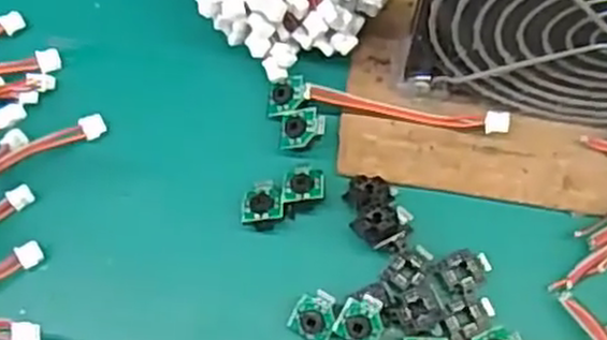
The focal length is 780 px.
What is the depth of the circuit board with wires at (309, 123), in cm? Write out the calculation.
Endpoints: (268, 95), (509, 131)
True span ≈ 8.9 cm
Span in pixels = sqrt((509 - 268)^2 + (131 - 95)^2) = 244 px
Distance = focal length * true span / span in pixels = 780 * 8.9 / 244 = 28.5 cm
